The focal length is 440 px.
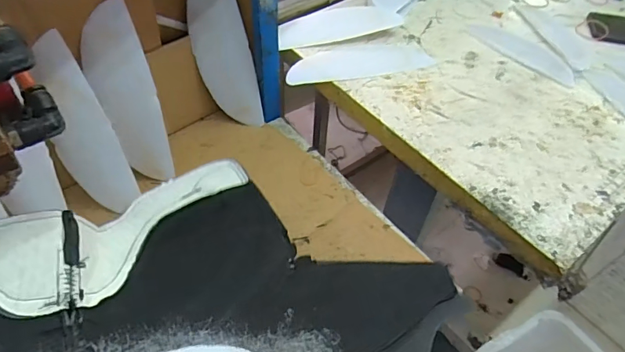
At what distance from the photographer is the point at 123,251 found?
29.8cm

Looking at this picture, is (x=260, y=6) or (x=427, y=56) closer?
(x=260, y=6)

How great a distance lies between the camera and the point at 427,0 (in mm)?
818

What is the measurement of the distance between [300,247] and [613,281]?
95.1cm

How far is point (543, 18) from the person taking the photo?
804mm

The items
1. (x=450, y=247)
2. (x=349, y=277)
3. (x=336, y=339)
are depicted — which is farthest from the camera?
(x=450, y=247)

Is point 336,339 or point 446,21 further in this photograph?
point 446,21

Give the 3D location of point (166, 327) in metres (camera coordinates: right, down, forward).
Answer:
(-0.085, 0.088, 0.257)

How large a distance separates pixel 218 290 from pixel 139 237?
0.244 feet

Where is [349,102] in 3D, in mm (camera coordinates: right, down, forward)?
(54, -105, 631)

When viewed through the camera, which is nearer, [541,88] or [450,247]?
[541,88]

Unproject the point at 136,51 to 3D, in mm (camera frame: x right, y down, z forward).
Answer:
(-206, -145, 516)

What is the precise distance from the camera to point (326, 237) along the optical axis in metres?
0.563

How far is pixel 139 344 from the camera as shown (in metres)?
0.251

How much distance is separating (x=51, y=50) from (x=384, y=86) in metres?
0.425

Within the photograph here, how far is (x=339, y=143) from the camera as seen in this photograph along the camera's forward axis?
1.630 metres

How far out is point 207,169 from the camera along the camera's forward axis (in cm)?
35.8

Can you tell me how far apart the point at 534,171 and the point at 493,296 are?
2.808ft

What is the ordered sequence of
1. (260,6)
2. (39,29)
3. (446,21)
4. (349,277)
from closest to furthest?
(349,277) < (39,29) < (260,6) < (446,21)

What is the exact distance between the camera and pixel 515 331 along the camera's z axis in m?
0.920

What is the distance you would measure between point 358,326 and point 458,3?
2.385 ft

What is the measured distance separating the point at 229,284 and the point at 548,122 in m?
0.532

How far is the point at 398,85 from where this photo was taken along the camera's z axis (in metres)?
0.655
